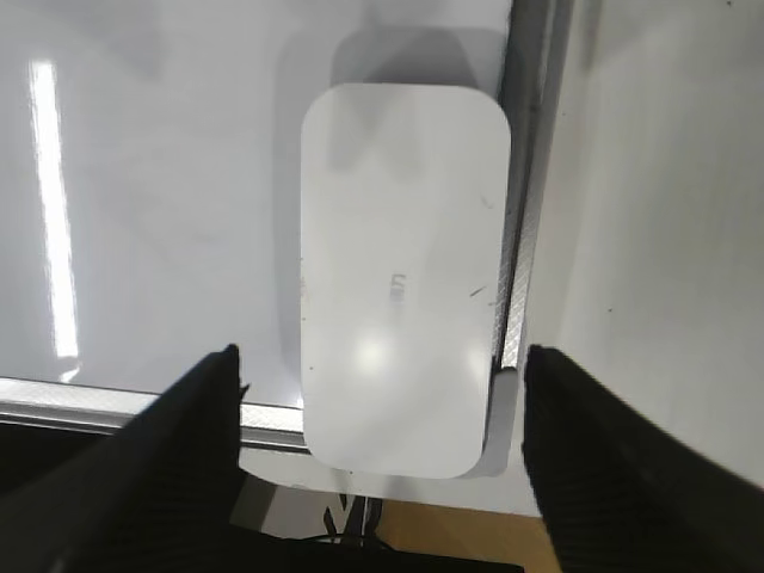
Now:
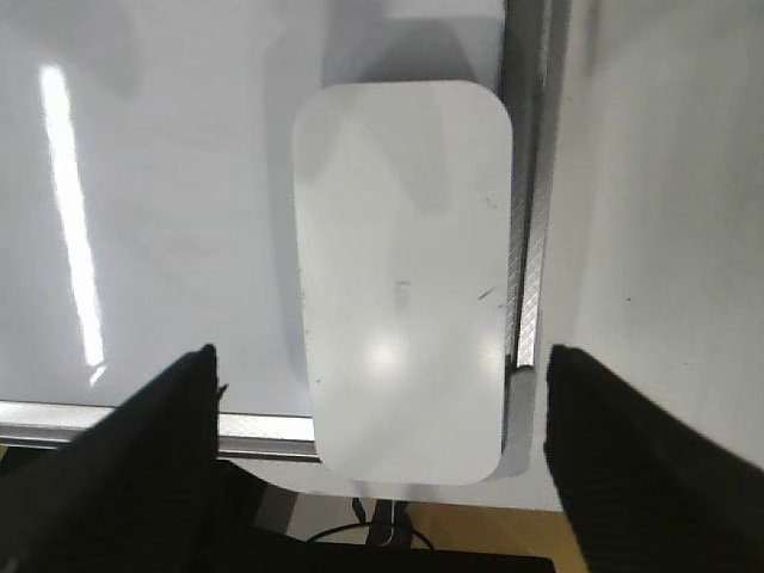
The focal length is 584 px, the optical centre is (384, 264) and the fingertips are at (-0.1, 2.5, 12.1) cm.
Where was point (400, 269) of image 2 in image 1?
[397, 264]
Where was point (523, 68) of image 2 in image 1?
[523, 79]
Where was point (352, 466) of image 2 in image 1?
[339, 454]
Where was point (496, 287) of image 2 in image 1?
[486, 285]
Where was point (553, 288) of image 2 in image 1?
[539, 294]
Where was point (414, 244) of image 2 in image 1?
[412, 240]
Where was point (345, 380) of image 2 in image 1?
[338, 375]
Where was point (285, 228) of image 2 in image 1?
[286, 224]
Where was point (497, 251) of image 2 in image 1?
[490, 250]
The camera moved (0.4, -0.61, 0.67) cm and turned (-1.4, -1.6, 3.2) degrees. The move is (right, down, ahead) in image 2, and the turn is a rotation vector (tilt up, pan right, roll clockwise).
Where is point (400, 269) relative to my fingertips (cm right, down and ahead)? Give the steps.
In image 1: (397, 264)
Lens distortion: small
Without the rotation = (397, 264) rotated by (1.4, 1.6, -3.2) degrees = (413, 249)
Disparity in y = 249 − 269 = -20 px
Pixels from centre = 249 − 264 = -15 px
Depth = (focal length × move down − pixels from centre × move ahead) ÷ disparity = (584 × (-0.61) − (-15) × 0.67) ÷ (-20) = (-356.24 − (-10.05)) ÷ (-20) = -346.19 ÷ (-20) = 17.3 cm
Right of the camera = (x − centre x) × depth ÷ focal length = (400 − 384) × 17.3 ÷ 584 = 0.5 cm
Down from the camera = (y − centre y) × depth ÷ focal length = (269 − 264) × 17.3 ÷ 584 = 0.1 cm
From the fingertips = (right, down, depth) − fingertips = (0.5, 0.1, 17.3) − (-0.1, 2.5, 12.1) = (0.6, -2.4, 5.2) cm
Between the fingers? no
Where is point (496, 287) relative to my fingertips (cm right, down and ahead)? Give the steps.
In image 1: (486, 285)
Lens distortion: small
Without the rotation = (486, 285) rotated by (1.4, 1.6, -3.2) degrees = (503, 265)
Disparity in y = 265 − 287 = -22 px
Pixels from centre = 265 − 264 = 1 px
Depth = (focal length × move down − pixels from centre × move ahead) ÷ disparity = (584 × (-0.61) − 1 × 0.67) ÷ (-22) = (-356.24 − 0.67) ÷ (-22) = -356.91 ÷ (-22) = 16.2 cm
Right of the camera = (x − centre x) × depth ÷ focal length = (496 − 384) × 16.2 ÷ 584 = 3.1 cm
Down from the camera = (y − centre y) × depth ÷ focal length = (287 − 264) × 16.2 ÷ 584 = 0.6 cm
From the fingertips = (right, down, depth) − fingertips = (3.1, 0.6, 16.2) − (-0.1, 2.5, 12.1) = (3.2, -1.9, 4.1) cm
Between the fingers? no
